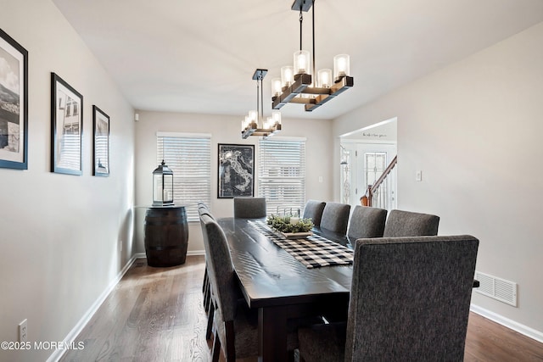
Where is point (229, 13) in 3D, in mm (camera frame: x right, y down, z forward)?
(-287, -1150, 2182)

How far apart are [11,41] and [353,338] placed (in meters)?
2.03

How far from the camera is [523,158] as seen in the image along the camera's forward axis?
252 centimetres

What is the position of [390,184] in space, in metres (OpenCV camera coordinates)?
(2.12, 0.06, 5.67)

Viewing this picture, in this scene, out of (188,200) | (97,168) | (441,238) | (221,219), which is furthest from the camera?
(188,200)

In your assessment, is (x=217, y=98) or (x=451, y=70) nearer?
(x=451, y=70)

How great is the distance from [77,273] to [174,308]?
90 centimetres

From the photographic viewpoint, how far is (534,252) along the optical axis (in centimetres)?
245

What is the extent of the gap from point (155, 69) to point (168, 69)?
124mm

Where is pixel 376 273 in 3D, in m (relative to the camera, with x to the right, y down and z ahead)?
(0.36, 0.31, 1.08)

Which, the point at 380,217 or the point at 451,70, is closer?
the point at 380,217

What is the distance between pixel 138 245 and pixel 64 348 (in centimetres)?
290

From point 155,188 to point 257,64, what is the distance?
9.29 ft

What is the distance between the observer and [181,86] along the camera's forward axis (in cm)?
379

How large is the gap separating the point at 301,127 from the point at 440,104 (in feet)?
8.82

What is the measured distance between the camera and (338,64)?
1.95 metres

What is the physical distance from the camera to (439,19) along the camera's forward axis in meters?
2.28

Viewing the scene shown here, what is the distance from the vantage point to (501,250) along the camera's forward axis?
2.69 m

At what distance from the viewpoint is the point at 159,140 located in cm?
510

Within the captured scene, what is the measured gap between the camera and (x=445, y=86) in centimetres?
322

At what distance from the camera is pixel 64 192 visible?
88.4 inches

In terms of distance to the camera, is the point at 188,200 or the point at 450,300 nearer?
the point at 450,300

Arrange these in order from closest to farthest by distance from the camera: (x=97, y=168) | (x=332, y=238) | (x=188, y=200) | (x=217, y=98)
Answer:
1. (x=332, y=238)
2. (x=97, y=168)
3. (x=217, y=98)
4. (x=188, y=200)
